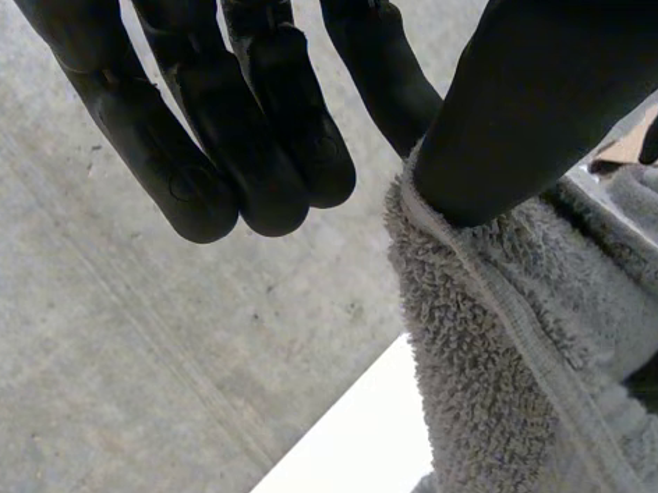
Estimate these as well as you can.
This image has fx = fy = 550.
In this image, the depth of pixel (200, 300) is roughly 0.651 meters.
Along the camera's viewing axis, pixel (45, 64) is 0.608 meters out.
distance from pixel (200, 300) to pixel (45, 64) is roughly 0.316 meters
